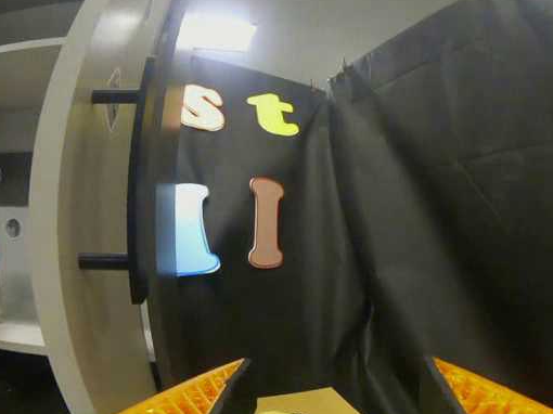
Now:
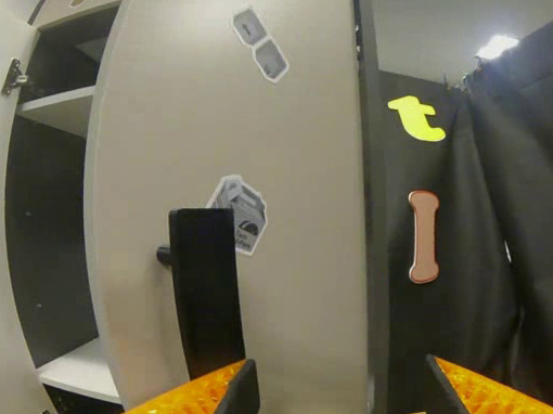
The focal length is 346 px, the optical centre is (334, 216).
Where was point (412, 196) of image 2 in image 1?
[253, 183]
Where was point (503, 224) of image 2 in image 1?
[348, 214]
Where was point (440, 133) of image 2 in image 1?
[294, 129]
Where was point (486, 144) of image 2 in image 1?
[339, 140]
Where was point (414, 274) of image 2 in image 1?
[254, 259]
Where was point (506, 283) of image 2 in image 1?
[352, 271]
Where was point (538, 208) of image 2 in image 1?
[382, 199]
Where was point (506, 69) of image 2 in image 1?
[366, 71]
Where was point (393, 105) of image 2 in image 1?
[251, 101]
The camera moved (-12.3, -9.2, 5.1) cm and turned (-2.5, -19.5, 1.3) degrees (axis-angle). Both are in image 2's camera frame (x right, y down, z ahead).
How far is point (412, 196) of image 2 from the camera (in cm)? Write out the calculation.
Match in image 1: (253, 183)
Lens distortion: too large to triangulate
Estimated depth: about 103.0 cm
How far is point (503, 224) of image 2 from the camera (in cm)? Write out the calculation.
Match in image 1: (348, 214)
Lens distortion: too large to triangulate
Estimated depth: about 110.1 cm
